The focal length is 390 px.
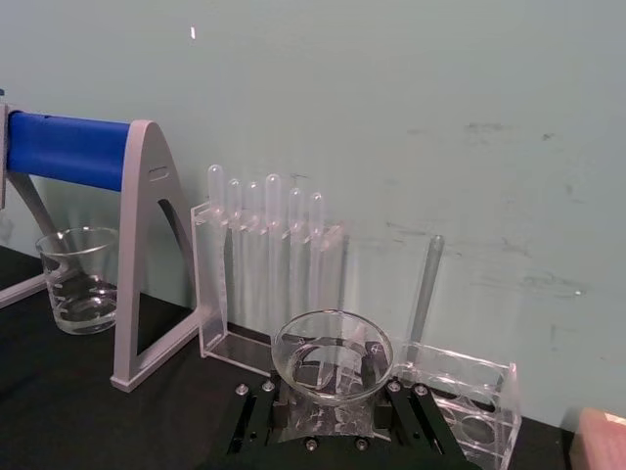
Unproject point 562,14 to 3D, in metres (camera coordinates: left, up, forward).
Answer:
(-0.186, 0.163, 0.281)

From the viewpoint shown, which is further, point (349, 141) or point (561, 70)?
point (349, 141)

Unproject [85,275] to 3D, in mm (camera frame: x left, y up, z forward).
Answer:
(277, -50, 471)

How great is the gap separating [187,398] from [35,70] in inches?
19.56

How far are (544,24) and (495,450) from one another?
0.351 metres

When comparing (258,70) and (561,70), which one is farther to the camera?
(258,70)

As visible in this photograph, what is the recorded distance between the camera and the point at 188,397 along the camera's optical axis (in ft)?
1.332

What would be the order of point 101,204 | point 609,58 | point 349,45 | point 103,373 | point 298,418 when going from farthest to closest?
point 101,204, point 103,373, point 349,45, point 609,58, point 298,418

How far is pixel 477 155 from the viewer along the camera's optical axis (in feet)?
1.102

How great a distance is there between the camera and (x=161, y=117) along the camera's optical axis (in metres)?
0.471

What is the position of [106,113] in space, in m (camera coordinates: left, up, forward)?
(0.272, 0.163, 0.508)

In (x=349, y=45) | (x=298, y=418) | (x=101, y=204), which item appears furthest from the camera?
(x=101, y=204)

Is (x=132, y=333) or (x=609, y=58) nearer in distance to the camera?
(x=609, y=58)

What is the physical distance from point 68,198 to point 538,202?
0.646 metres

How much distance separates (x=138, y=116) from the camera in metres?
0.486

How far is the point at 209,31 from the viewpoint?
15.96 inches

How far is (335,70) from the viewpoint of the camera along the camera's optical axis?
0.363 m

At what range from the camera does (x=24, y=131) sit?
437 mm

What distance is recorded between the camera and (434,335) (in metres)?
0.414

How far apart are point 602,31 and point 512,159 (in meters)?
0.103

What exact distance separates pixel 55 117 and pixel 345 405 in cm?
45.4

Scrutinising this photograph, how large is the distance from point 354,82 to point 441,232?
165mm

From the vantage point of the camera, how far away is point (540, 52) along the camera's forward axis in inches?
11.56
